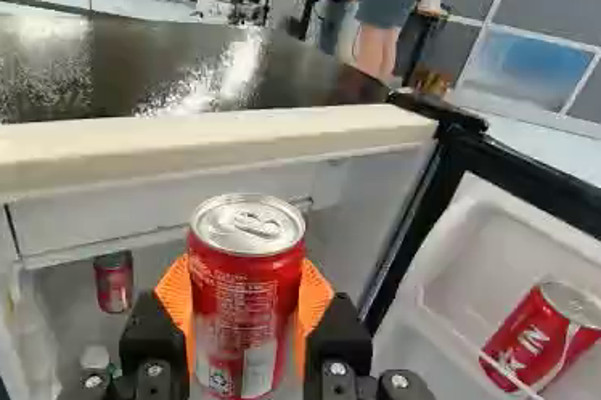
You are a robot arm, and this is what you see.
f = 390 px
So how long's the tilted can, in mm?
107

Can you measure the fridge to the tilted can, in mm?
337

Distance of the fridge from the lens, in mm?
265

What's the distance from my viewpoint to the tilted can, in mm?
309

